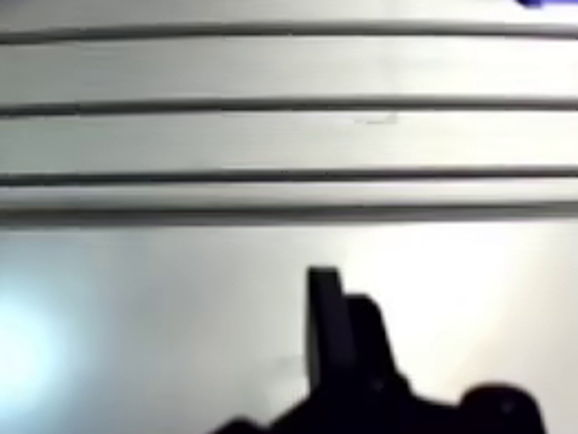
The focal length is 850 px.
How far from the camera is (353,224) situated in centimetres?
56.8

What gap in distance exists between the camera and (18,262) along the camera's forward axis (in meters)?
0.574

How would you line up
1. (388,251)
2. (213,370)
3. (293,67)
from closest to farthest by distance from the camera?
(293,67) → (388,251) → (213,370)

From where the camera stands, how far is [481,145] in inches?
22.23

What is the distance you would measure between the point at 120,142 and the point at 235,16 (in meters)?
0.114

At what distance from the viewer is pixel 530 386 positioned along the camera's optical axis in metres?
0.639

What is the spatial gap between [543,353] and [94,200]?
35.2 cm

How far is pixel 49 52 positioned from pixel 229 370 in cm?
26.3

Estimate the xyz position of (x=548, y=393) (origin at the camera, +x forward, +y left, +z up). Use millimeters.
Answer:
(643, -206, -140)

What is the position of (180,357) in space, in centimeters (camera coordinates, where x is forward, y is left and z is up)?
(61.2, 7.9, -10.3)

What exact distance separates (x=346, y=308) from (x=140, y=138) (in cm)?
42.4

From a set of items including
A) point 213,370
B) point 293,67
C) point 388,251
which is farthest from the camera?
point 213,370

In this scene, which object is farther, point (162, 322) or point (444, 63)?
point (162, 322)

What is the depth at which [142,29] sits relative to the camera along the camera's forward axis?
529 millimetres

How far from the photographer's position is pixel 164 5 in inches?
20.35

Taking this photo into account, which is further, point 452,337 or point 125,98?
point 452,337

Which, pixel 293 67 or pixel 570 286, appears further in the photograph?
pixel 570 286

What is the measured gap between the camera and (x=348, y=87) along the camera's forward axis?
54.4cm

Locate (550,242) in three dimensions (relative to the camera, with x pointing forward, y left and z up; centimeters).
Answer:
(58.8, -18.7, -1.9)

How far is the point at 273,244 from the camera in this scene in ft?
1.878

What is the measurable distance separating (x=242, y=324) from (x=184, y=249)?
0.234ft

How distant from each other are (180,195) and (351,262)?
125mm

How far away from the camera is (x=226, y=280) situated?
588mm
